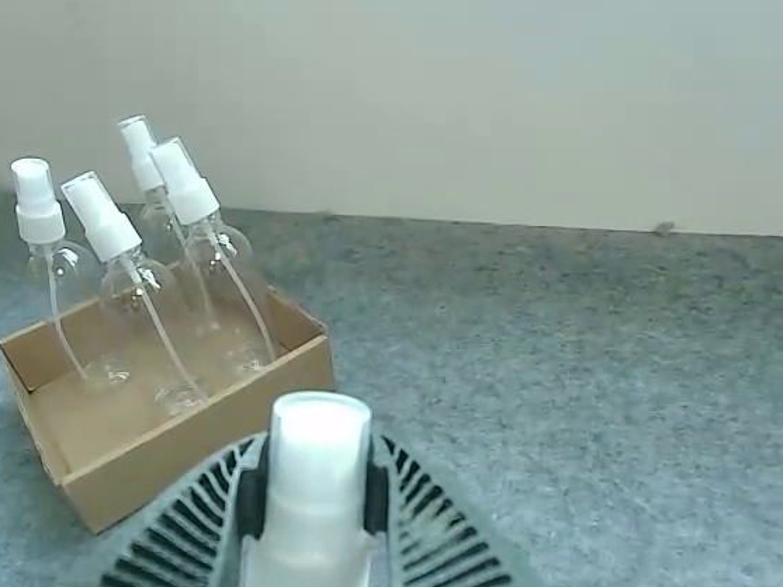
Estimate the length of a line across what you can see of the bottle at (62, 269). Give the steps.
Physical size ≈ 14.8 cm
Opposite edges: (17, 160), (111, 386)
Apparent size = sqrt((111 - 17)^2 + (386 - 160)^2) = 245 px
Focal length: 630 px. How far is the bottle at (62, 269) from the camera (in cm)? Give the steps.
Depth = focal length * physical size / apparent size = 630 * 14.8 / 245 = 38.1 cm
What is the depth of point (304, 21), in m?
0.463
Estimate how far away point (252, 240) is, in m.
0.536
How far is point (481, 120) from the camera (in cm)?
45.6
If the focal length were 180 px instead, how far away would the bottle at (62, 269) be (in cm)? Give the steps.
Depth = focal length * physical size / apparent size = 180 * 14.8 / 245 = 10.9 cm
